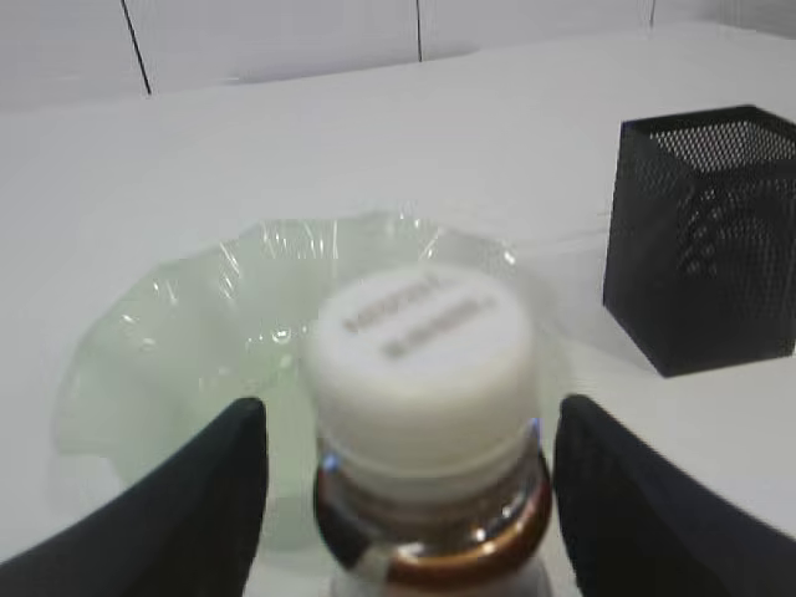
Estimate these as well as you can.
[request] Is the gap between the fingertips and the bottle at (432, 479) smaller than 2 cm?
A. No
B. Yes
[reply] A
